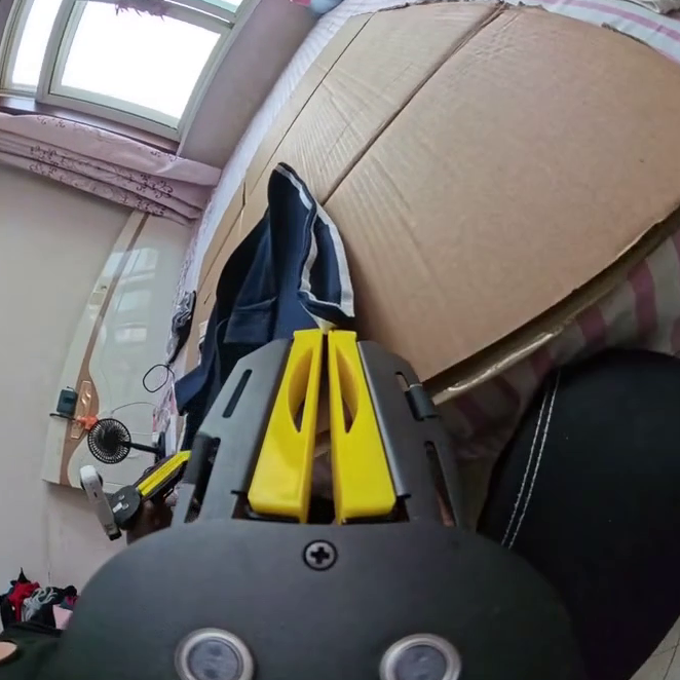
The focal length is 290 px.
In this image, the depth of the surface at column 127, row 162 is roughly 2.04 m.
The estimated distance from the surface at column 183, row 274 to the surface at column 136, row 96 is 2.23 m.
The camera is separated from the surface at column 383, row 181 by 0.34 m.
